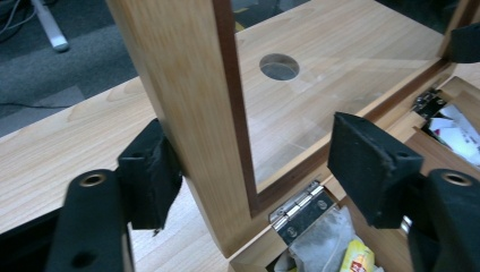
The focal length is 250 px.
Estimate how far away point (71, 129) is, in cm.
23.7
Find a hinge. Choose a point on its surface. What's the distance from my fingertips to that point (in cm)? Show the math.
Where the fingertips would meet: pixel (261, 140), depth ≈ 11.2 cm
Hinge: pixel (297, 213), depth ≈ 13.1 cm
Forward = object depth - fingertip depth = 13.1 - 11.2 = 1.9 cm
Right of the fingertips ≈ 2.1 cm
Down from the fingertips ≈ 3.9 cm
Total distance = sqrt(forward^2 + right^2 + down^2) = sqrt(1.9^2 + 2.1^2 + 3.9^2) = 4.8 cm
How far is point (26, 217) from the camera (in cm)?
19.0
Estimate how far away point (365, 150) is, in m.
0.081
